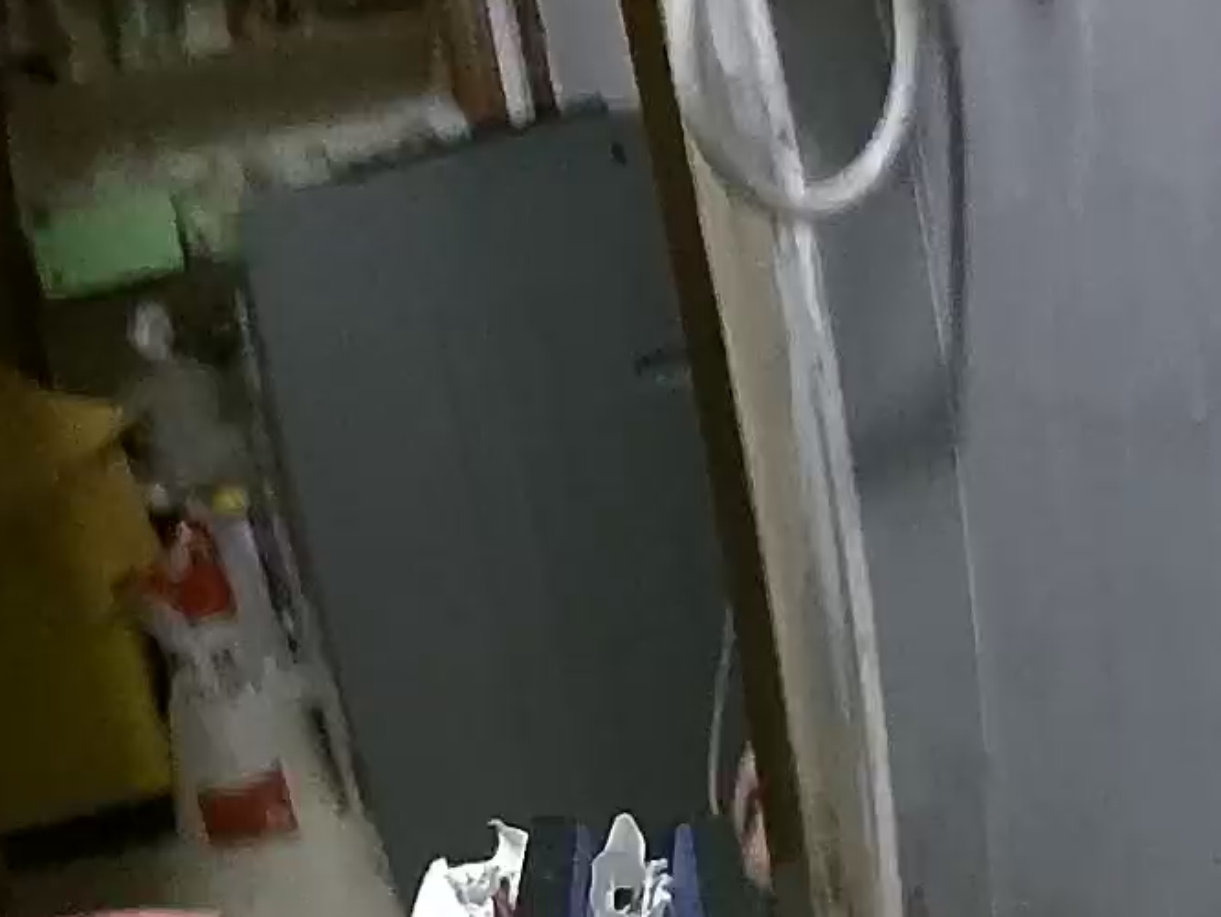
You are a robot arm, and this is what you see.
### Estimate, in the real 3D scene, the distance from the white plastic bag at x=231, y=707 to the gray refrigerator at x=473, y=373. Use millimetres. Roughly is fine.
Around 763 millimetres

